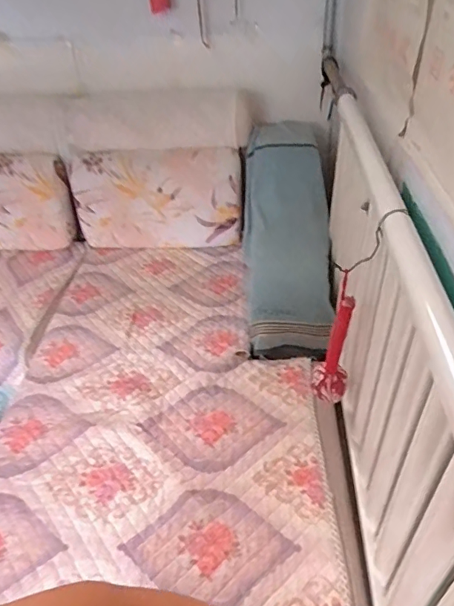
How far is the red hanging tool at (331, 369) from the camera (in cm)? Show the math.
Opposite edges: (347, 269), (331, 402)
True size parallel to the image plane ≈ 25.7 cm
Apparent size = √((347 − 331)² + (402 − 269)²) = 134 px
Focal length ≈ 460 px
Distance = focal length × true size ÷ apparent size = 460 × 25.7 ÷ 134 = 88.2 cm
